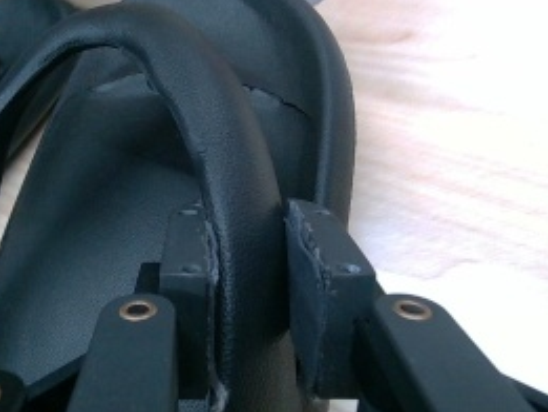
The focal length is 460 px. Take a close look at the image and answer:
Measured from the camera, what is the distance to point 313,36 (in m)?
0.172

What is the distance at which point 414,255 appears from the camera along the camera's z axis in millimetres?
170

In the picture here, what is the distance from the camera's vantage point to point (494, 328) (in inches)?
6.13

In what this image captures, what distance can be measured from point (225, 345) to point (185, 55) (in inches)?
2.81

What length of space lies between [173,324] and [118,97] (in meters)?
0.136

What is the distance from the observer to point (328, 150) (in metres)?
0.148

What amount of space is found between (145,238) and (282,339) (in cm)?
8.2

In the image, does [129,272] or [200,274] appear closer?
[200,274]

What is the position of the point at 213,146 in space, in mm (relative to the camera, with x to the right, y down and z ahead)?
(-13, -13, 97)

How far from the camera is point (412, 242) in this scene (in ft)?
0.564

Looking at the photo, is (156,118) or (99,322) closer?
(99,322)

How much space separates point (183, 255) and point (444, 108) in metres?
0.151

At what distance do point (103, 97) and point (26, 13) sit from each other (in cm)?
10.8

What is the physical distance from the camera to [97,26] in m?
0.133

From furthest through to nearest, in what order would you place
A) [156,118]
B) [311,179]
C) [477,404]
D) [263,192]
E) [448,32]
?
1. [448,32]
2. [156,118]
3. [311,179]
4. [263,192]
5. [477,404]

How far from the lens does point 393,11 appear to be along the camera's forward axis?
0.224 meters

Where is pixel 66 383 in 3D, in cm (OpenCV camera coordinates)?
(-3.0, 2.6, 6.3)

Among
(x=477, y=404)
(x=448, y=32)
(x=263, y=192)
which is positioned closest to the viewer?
(x=477, y=404)

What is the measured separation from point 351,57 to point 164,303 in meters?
0.174

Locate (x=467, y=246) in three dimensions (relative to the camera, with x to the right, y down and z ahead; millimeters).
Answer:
(66, 14, 169)

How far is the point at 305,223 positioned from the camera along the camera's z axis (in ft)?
0.304

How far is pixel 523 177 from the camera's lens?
17.8 cm

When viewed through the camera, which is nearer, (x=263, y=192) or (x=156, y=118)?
(x=263, y=192)
